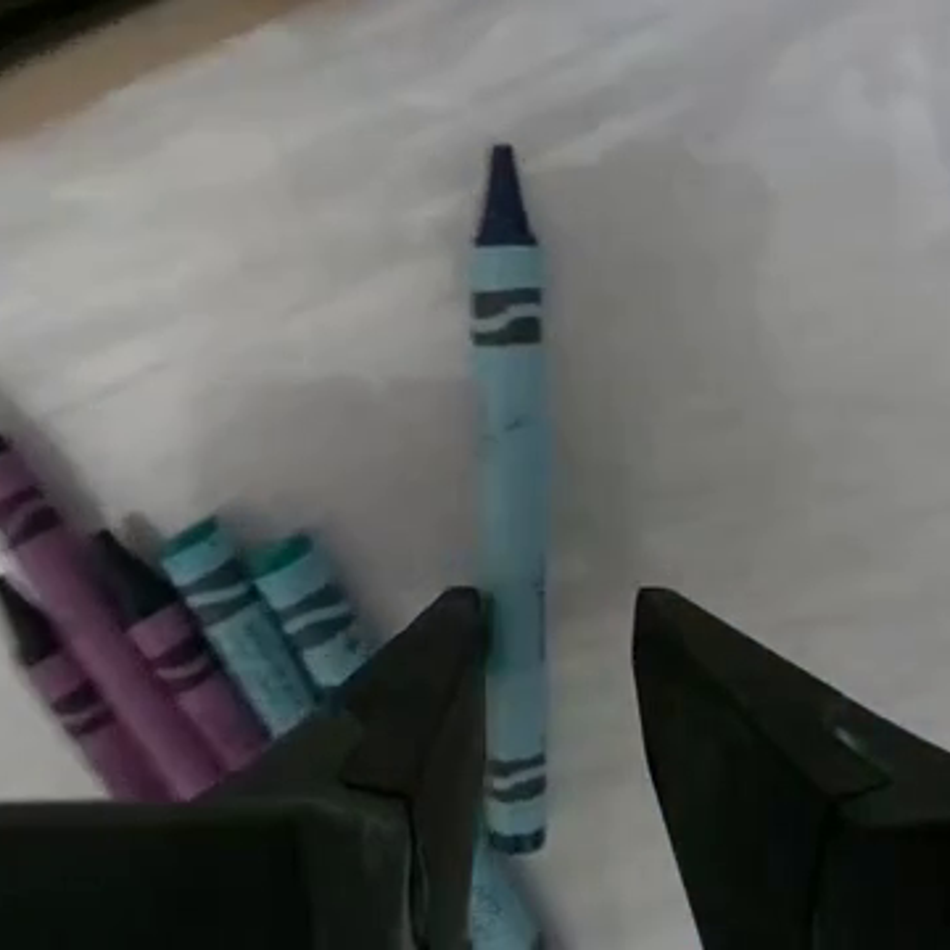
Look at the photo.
Input: quick check: the blue crayon at (204, 571) left or right of the tool tip
Output: left
Input: how should the end effector move to reach the blue-grey crayon at (505, 246), relative to itself
Give it in inches. Just the number. Use signs: + is right and down and forward.
Output: [0, -2, 0]
